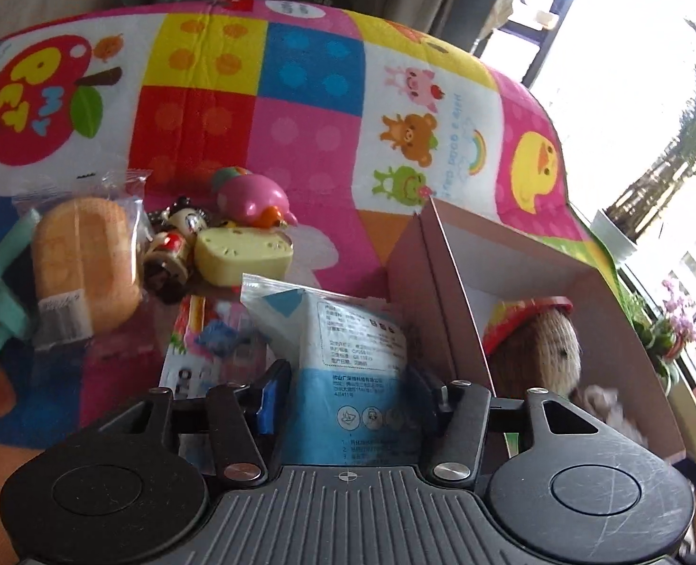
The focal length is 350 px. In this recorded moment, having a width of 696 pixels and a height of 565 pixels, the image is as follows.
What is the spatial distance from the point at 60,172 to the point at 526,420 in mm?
323

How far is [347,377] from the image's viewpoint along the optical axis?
0.115 meters

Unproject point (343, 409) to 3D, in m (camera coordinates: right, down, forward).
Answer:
(-0.001, 0.040, 0.106)

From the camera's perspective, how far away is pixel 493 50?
7.740 feet

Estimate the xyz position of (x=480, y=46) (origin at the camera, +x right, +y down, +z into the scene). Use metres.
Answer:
(1.159, -2.067, 2.447)

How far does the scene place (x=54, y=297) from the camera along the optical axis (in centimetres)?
11.6

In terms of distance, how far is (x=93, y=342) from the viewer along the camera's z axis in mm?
133

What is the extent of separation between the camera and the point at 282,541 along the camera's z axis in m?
0.044

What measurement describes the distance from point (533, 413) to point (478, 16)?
3.583ft

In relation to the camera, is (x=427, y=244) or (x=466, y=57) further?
(x=466, y=57)

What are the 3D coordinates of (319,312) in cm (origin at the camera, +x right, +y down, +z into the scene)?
(-1.1, 1.1, 13.1)

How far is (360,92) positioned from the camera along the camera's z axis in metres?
0.303

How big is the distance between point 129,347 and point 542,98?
2.803 metres

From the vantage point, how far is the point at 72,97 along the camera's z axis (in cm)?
19.3

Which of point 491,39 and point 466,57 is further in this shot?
point 491,39

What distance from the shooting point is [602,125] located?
1.664m

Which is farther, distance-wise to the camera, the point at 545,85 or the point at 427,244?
the point at 545,85

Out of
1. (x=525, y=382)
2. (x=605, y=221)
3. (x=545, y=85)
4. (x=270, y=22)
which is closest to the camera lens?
(x=525, y=382)

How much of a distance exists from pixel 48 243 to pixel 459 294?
0.197 meters

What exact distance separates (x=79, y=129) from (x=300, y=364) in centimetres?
26.3

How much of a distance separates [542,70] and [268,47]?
8.688 ft

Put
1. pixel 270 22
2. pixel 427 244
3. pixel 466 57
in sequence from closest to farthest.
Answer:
pixel 427 244
pixel 270 22
pixel 466 57

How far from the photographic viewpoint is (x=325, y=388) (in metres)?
0.109
